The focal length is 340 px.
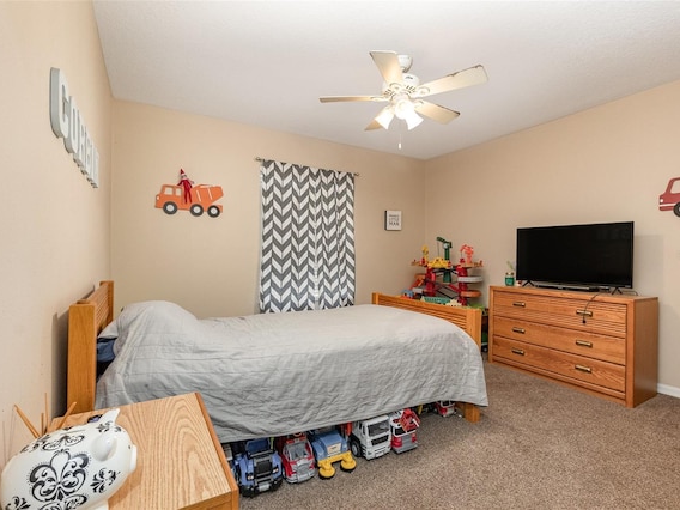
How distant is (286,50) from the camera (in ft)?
7.28

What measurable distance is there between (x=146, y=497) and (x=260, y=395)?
97 centimetres

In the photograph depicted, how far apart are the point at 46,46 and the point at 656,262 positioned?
3.94 meters

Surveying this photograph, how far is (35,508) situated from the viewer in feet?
1.89

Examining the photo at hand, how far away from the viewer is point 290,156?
377cm

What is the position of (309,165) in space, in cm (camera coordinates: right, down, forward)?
(-35, -101, 388)

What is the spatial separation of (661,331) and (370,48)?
124 inches

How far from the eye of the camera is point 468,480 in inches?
67.3

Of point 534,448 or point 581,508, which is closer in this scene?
point 581,508

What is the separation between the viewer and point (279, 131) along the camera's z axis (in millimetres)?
3685

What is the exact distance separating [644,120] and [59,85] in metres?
3.88

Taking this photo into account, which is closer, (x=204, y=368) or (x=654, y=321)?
(x=204, y=368)

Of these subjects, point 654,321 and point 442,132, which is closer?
point 654,321

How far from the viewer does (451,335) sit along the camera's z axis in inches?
86.5

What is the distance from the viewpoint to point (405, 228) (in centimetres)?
466

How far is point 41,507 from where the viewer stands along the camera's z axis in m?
0.58

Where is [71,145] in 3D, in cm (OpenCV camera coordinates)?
(-96, -39, 121)

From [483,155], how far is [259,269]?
296 centimetres

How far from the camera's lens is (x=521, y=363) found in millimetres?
3259

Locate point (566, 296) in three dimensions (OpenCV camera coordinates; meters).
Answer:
(1.91, 0.35, 2.90)

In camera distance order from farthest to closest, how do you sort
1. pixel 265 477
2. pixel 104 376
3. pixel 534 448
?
pixel 534 448, pixel 265 477, pixel 104 376

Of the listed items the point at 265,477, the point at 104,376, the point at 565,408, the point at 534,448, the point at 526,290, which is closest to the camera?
the point at 104,376

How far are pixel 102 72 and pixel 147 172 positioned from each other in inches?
36.9
